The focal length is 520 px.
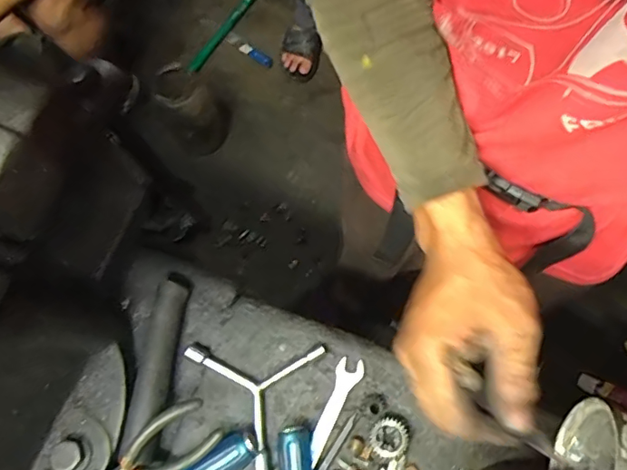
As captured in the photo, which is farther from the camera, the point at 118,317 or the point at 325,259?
the point at 325,259

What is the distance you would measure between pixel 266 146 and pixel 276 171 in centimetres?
8.6

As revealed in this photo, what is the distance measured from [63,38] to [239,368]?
3.399ft

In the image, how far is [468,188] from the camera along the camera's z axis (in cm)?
33.4

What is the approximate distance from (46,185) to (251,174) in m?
1.233

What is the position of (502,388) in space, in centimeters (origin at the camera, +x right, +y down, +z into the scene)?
(11.2, 9.1, 30.3)

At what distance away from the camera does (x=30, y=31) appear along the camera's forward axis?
1.546 meters

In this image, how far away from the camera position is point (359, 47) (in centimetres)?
34.5

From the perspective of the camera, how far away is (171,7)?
167.6 centimetres

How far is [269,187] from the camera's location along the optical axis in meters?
1.500

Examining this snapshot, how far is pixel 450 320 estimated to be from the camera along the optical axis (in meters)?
0.296

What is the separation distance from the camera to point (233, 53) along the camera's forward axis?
1652 millimetres

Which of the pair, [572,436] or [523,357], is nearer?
[523,357]

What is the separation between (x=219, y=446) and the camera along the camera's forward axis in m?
0.435

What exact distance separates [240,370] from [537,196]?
296 millimetres

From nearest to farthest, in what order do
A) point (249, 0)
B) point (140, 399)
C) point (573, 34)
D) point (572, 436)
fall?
point (573, 34)
point (572, 436)
point (140, 399)
point (249, 0)

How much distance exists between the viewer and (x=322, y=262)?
1.399 metres

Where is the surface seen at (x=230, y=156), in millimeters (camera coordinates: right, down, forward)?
(-241, -231, 1540)

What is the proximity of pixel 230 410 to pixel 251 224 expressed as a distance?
3.291 ft

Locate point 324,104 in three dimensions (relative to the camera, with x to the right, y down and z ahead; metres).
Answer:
(0.034, -0.387, 1.551)

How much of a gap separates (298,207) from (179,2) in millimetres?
811

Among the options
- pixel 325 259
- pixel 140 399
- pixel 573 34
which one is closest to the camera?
pixel 573 34

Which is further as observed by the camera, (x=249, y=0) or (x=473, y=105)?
(x=249, y=0)
